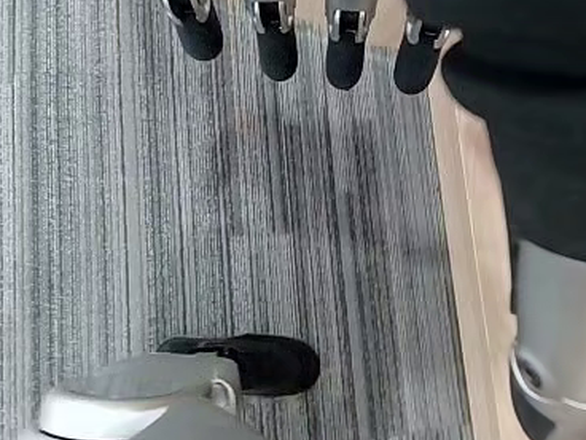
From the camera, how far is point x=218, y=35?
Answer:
Approx. 6.8 inches
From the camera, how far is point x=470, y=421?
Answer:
Approx. 23.8 inches
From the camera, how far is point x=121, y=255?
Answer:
Approx. 22.5 inches
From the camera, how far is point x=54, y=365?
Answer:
Approx. 21.6 inches
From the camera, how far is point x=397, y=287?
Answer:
Approx. 24.0 inches
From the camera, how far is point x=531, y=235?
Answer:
Approx. 2.7 inches
